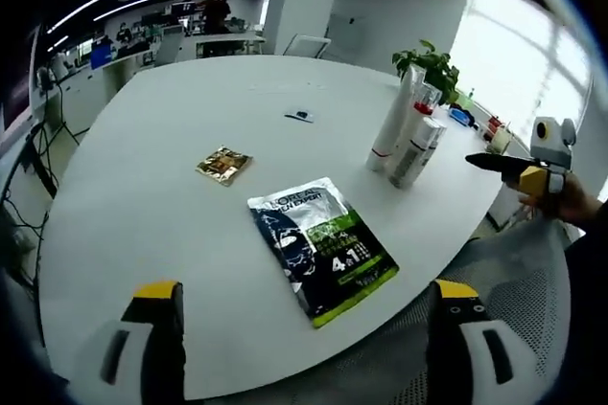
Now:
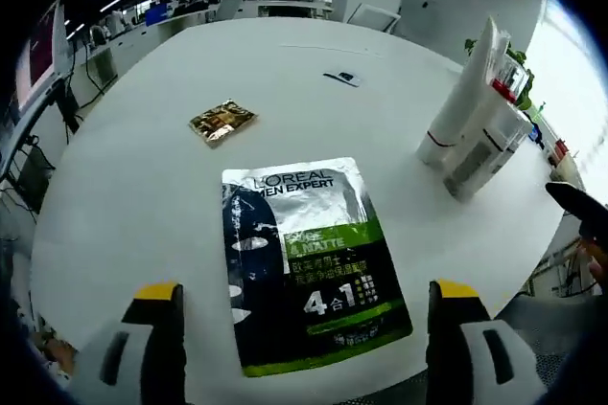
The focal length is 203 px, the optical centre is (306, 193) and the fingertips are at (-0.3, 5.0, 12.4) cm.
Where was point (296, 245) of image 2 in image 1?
[315, 235]
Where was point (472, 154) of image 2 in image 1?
[404, 158]
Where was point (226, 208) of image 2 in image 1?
[260, 224]
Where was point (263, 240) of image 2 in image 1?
[293, 237]
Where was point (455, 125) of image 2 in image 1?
[390, 140]
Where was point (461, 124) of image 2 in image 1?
[395, 139]
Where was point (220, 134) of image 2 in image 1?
[228, 175]
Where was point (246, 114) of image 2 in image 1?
[242, 157]
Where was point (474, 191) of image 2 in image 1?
[412, 180]
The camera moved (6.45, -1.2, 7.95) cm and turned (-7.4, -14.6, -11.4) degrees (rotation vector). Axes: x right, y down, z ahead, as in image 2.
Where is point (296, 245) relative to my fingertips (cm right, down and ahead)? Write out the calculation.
Match in image 1: (315, 235)
Lens distortion: small
Corrected for the turn = (315, 235) rotated by (7.4, 14.6, 11.4) degrees = (361, 216)
Disparity in x = 361 − 296 = 65 px
Pixels from centre = 361 − 306 = 55 px
Depth = (focal length × move right − pixels from centre × move ahead) / disparity = (203 × 6.45 − 55 × 7.95) / 65 = (1309.35 − 437.25) / 65 = 872.1 / 65 = 13.4 cm
Right of the camera ≈ -0.6 cm
Down from the camera ≈ 3.6 cm
From the fingertips = (right, down, depth) − fingertips = (-0.6, 3.6, 13.4) − (-0.3, 5.0, 12.4) = (-0.3, -1.4, 1.0) cm
Between the fingers? maybe
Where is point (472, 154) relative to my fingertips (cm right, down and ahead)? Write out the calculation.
Match in image 1: (404, 158)
Lens distortion: too large to triangulate
Depth by eye ≈ 14.5 cm
Right of the camera ≈ 16.2 cm
Down from the camera ≈ -3.8 cm
From the fingertips = (right, down, depth) − fingertips = (16.2, -3.8, 14.5) − (-0.3, 5.0, 12.4) = (16.5, -8.8, 2.1) cm
Between the fingers? no
